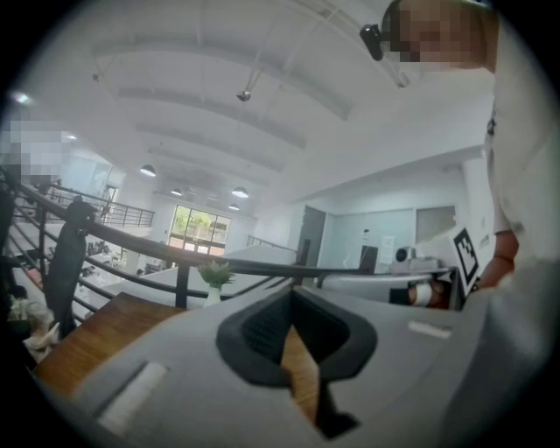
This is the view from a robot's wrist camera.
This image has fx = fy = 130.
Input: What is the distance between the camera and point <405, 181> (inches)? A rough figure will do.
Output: 102 in
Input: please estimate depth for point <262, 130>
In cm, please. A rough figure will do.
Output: 295 cm
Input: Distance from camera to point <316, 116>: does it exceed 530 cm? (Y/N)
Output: N
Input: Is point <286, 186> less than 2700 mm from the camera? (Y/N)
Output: N
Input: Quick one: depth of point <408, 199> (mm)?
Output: 2505 mm
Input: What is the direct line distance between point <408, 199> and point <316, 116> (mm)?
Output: 2913 mm
